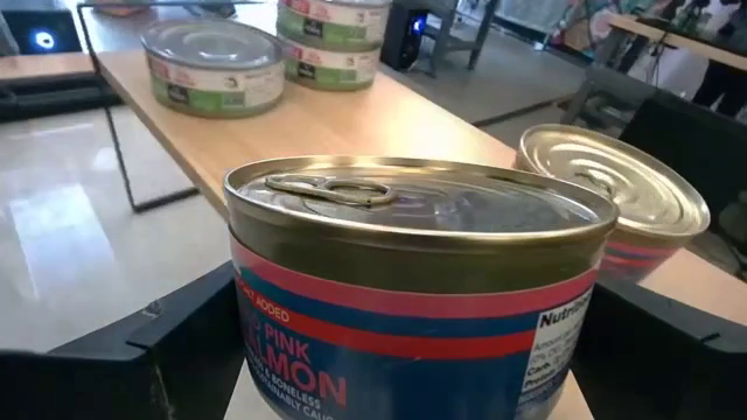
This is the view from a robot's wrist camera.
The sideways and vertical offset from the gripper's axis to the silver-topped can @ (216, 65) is 0.099 m left and 0.057 m up.
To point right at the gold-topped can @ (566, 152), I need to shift 0.087 m right and 0.016 m up.
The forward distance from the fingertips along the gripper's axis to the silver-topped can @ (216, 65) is 0.132 m.
